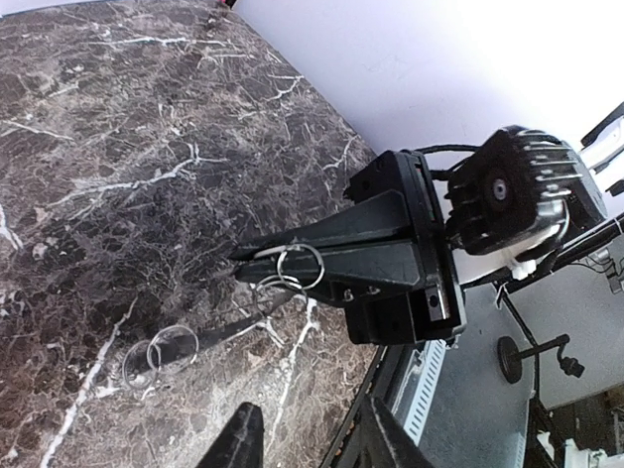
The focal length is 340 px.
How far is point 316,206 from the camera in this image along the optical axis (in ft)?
1.59

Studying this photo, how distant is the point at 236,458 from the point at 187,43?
23.56 inches

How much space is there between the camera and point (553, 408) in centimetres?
110.0

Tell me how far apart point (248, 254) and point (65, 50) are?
436 mm

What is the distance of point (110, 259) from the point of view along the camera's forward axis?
267 mm

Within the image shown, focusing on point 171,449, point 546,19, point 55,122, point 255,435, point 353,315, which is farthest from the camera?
point 546,19

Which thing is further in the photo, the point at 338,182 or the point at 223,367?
the point at 338,182

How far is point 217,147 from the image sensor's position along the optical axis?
0.42 m

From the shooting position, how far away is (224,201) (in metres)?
0.38

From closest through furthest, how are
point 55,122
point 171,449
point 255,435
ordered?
point 255,435 < point 171,449 < point 55,122

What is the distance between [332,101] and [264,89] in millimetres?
248

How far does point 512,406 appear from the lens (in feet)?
1.90

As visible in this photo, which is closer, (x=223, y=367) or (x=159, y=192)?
(x=223, y=367)

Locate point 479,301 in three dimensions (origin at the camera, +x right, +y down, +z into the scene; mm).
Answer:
(369, 149, 677)

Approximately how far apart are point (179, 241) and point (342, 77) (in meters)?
0.57

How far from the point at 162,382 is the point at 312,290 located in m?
0.18

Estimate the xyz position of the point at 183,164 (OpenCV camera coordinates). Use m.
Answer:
(-0.149, -0.081, 0.370)

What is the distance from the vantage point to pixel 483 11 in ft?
1.68

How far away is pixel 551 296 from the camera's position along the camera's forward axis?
0.87m

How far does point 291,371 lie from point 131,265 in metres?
0.19

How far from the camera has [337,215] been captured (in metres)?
0.15

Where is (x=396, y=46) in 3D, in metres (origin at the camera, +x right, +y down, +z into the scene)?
(0.180, -0.396, 0.630)

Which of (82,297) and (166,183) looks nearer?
(82,297)
